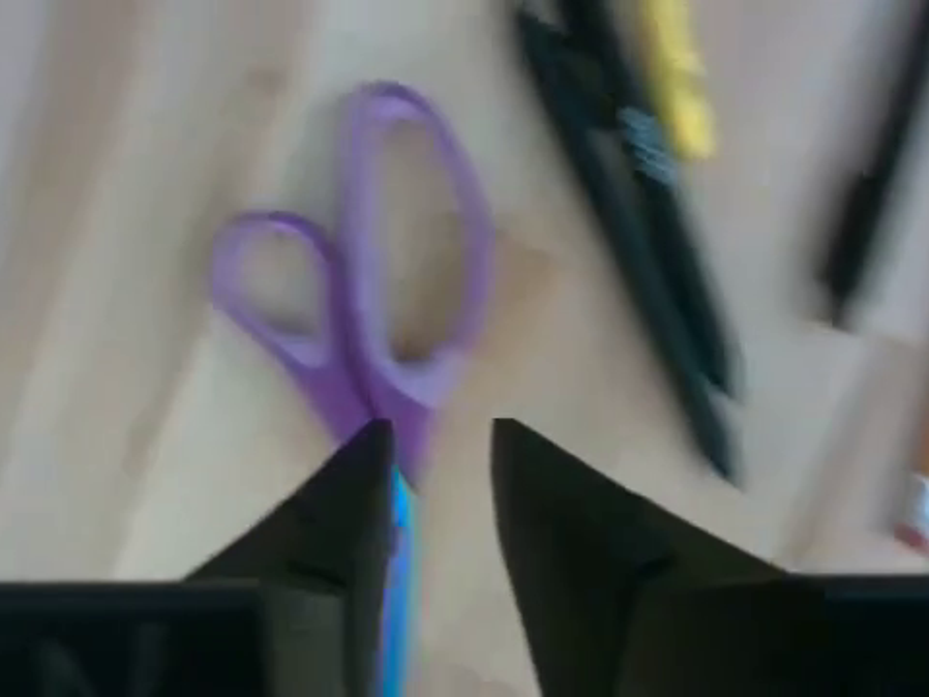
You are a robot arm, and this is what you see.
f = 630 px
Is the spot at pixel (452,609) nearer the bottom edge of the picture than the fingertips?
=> Yes
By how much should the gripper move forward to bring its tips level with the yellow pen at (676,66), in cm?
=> 8.3 cm
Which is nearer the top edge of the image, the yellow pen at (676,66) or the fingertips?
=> The yellow pen at (676,66)
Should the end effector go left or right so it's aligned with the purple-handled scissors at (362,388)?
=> Left
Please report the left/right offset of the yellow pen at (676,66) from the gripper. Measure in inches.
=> Right by 2.4 in
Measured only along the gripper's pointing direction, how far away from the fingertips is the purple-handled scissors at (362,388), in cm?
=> 6.3 cm
